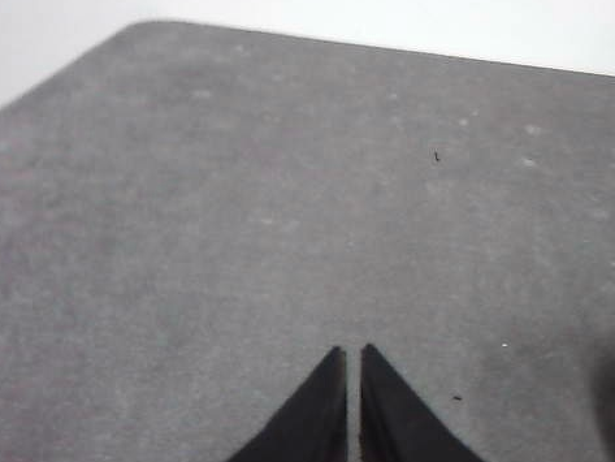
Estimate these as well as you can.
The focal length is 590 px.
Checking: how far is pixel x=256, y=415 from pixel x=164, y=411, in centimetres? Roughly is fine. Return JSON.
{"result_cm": 4}
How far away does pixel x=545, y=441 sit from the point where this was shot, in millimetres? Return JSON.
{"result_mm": 251}
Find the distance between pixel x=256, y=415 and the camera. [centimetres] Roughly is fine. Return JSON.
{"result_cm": 26}
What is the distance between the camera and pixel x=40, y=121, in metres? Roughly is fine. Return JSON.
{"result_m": 0.47}
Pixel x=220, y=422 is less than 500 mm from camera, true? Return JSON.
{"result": true}
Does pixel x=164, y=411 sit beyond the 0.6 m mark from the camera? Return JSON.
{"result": false}
